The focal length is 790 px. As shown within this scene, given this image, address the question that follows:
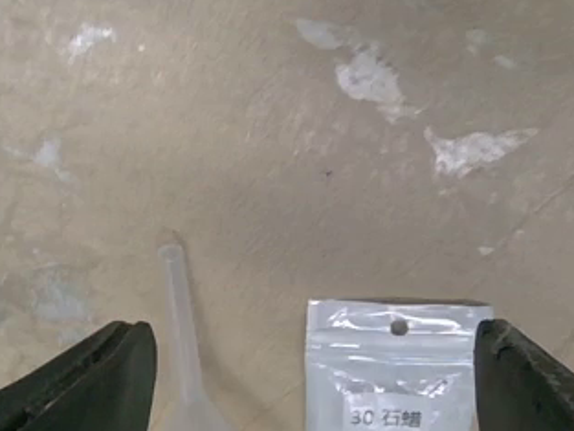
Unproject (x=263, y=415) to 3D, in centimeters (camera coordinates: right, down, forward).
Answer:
(-0.8, 7.0, 27.8)

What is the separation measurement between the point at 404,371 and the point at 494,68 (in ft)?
0.344

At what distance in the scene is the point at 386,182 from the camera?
227mm

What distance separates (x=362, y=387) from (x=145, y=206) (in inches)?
3.68

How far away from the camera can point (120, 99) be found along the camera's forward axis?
0.218m

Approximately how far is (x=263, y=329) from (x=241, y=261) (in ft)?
0.090

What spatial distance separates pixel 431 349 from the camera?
254 mm

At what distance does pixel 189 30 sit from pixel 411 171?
73mm

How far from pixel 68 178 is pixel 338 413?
118mm

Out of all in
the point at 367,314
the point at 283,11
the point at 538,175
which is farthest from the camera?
the point at 367,314

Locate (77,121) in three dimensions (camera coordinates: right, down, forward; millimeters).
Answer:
(-57, -26, 222)

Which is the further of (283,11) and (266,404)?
(266,404)

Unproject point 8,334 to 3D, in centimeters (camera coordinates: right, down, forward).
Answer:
(-8.9, 3.8, 26.3)

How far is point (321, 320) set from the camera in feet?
0.827

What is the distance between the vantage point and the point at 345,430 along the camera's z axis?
0.273 metres

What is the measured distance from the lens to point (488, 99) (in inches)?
8.35

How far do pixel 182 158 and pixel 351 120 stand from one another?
4.9 cm

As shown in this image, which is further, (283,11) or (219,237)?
(219,237)

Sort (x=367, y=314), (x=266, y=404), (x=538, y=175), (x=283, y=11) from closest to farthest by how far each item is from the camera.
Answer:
1. (x=283, y=11)
2. (x=538, y=175)
3. (x=367, y=314)
4. (x=266, y=404)

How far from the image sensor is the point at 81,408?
0.112 metres

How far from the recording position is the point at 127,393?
5.28 inches

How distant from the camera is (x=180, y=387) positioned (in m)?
0.272

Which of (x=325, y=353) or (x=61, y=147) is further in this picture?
(x=325, y=353)
